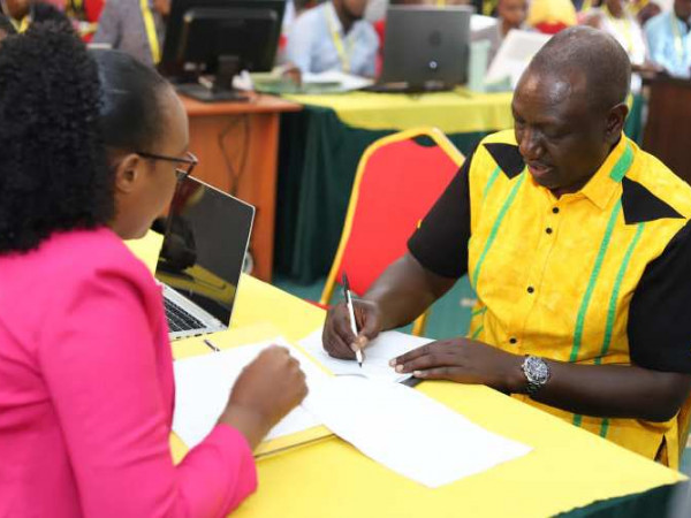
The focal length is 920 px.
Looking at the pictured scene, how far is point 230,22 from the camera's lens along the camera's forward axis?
13.1ft

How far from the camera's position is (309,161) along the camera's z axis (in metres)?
4.03

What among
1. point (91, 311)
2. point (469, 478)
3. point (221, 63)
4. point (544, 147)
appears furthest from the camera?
point (221, 63)

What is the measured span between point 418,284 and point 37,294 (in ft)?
3.69

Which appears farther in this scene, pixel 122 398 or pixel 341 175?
pixel 341 175

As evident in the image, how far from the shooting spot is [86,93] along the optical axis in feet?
2.92

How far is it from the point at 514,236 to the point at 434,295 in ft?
0.89

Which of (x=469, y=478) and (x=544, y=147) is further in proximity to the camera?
(x=544, y=147)

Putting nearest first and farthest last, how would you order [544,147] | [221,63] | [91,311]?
[91,311]
[544,147]
[221,63]

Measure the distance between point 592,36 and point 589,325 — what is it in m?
0.50

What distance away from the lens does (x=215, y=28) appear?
3969 millimetres

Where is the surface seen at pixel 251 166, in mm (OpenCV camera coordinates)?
(-413, -408, 4061)

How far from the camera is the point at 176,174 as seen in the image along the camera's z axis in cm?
105

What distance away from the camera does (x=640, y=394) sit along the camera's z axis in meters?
1.57

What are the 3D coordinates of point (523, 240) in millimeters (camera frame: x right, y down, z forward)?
(331, -35, 1728)

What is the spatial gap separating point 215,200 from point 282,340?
0.36 metres

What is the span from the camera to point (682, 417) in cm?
176

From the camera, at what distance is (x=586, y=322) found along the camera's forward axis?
1648mm

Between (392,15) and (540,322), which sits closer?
(540,322)

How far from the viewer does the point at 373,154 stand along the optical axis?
7.95ft

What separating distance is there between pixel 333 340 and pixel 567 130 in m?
0.53

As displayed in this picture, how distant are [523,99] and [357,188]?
0.88 metres

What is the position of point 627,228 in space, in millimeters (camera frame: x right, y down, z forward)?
(487, -53, 1615)
